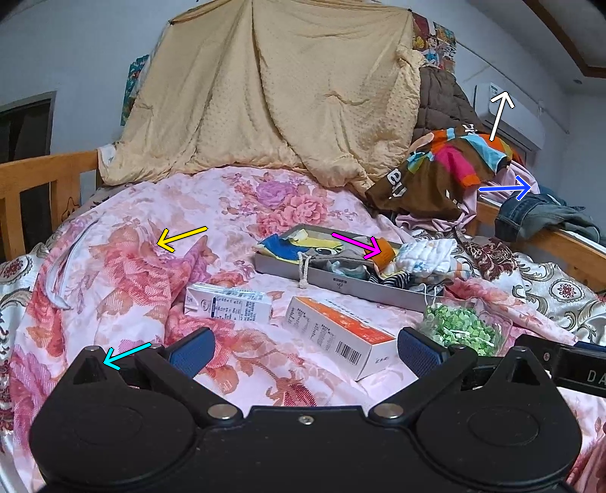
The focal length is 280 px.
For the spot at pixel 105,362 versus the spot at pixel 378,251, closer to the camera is the spot at pixel 105,362.
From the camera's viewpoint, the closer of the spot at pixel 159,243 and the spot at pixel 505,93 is the spot at pixel 159,243.
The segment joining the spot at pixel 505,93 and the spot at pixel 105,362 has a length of 217.7 centimeters.
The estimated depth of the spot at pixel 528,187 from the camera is 76.4 centimeters.
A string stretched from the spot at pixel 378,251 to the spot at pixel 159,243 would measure 37.2 centimeters.
